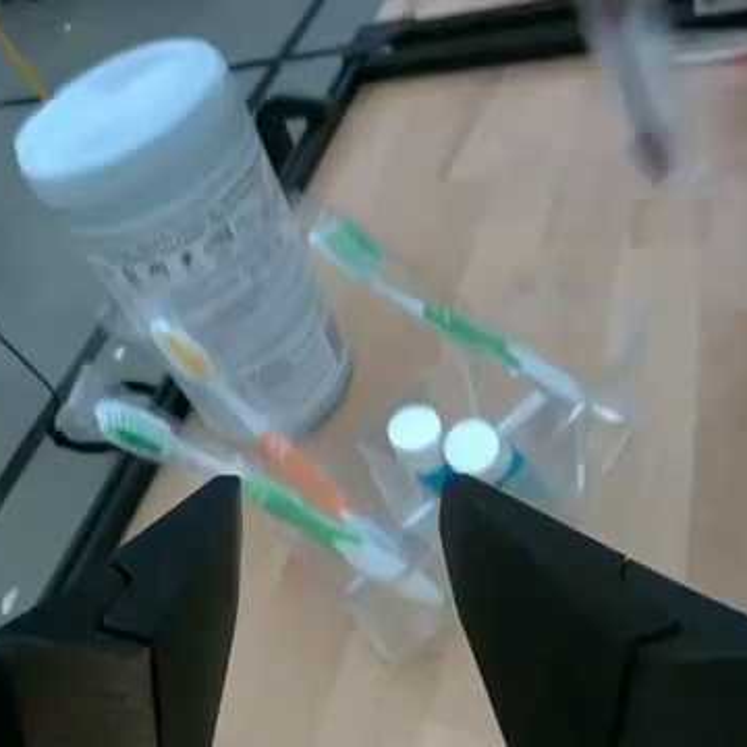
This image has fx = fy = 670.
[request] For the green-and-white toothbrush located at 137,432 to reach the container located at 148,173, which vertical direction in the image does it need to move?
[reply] up
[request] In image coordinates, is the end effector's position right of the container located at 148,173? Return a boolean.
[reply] true
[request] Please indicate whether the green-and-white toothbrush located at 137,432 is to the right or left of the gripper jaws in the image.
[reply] left
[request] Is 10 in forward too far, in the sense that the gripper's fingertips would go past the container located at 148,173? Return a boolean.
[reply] true
